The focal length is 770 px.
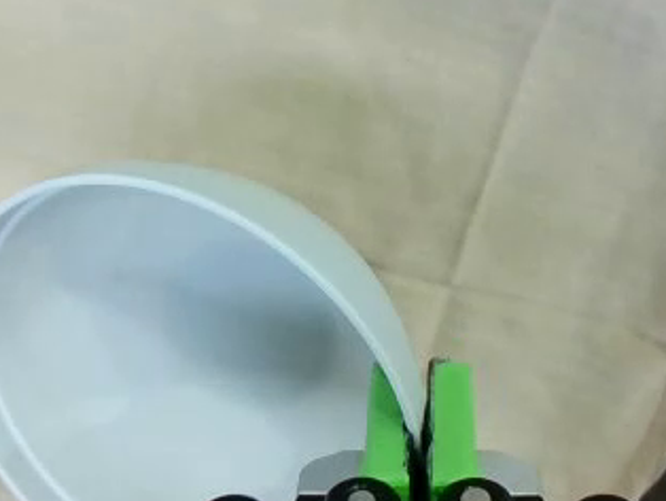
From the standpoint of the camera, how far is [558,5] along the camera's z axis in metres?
0.198

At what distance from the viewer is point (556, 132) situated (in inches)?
8.31

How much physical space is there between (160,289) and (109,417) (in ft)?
0.125

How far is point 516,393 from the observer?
0.239m

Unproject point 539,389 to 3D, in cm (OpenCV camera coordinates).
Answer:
(6.5, 4.5, 23.6)

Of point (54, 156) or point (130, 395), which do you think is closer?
point (130, 395)

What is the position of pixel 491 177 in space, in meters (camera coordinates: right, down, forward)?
(0.046, -0.021, 0.219)

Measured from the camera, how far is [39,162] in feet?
0.840

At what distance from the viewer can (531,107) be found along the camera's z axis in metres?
0.210

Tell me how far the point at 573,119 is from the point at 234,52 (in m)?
0.103

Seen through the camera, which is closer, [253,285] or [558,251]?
[253,285]

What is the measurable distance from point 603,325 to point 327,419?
9.6 cm

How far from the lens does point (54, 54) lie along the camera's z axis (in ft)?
0.789

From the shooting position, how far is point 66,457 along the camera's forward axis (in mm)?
182

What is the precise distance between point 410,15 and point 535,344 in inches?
4.19

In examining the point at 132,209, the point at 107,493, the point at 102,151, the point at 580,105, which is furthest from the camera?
the point at 102,151

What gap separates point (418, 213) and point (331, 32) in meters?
0.059

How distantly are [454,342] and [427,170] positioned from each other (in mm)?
55

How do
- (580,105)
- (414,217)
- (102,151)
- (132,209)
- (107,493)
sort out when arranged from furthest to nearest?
1. (102,151)
2. (414,217)
3. (580,105)
4. (107,493)
5. (132,209)

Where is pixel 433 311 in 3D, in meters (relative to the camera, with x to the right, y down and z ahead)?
(0.031, 0.019, 0.236)

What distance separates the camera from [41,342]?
0.175m

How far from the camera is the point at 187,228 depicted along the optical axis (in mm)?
162

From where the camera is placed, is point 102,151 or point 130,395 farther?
point 102,151
